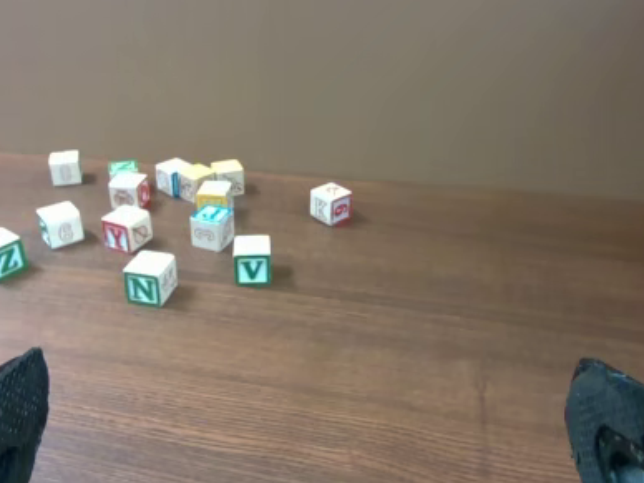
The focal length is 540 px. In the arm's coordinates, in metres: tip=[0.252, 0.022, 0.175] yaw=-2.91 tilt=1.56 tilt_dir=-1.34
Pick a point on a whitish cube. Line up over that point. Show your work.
Whitish cube: at (211, 219)
Going straight down, the gripper lands: below the image
Gap right in the image ≈ -0.085 m
Gap up in the image ≈ 0.352 m
Image right, in the arm's axes = (cos(yaw), sin(yaw)) = (cos(-2.91), sin(-2.91)) = (-0.973, -0.230)
Image up, in the arm's axes = (-sin(yaw), cos(yaw)) = (0.230, -0.973)
Move = gap right × image right + gap up × image up = -0.085 × (-0.973, -0.230) + 0.352 × (0.230, -0.973) = (0.164, -0.323) m
New position = tip + move = (0.252, 0.022) + (0.164, -0.323) = (0.416, -0.301) m
Length of the move = √(0.164² + (-0.323)²) = 0.362 m
Lined up already (within 0.02 m)? 0.362 ≥ 0.02, so no
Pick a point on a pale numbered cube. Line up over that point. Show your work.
Pale numbered cube: at (126, 221)
Going straight down, the gripper lands: below the image
Gap right in the image ≈ -0.160 m
Gap up in the image ≈ 0.347 m
Image right, in the arm's axes = (cos(yaw), sin(yaw)) = (cos(-2.91), sin(-2.91)) = (-0.973, -0.230)
Image up, in the arm's axes = (-sin(yaw), cos(yaw)) = (0.230, -0.973)
Move = gap right × image right + gap up × image up = -0.160 × (-0.973, -0.230) + 0.347 × (0.230, -0.973) = (0.235, -0.301) m
New position = tip + move = (0.252, 0.022) + (0.235, -0.301) = (0.487, -0.279) m
Length of the move = √(0.235² + (-0.301)²) = 0.382 m
Lined up already (within 0.02 m)? 0.382 ≥ 0.02, so no
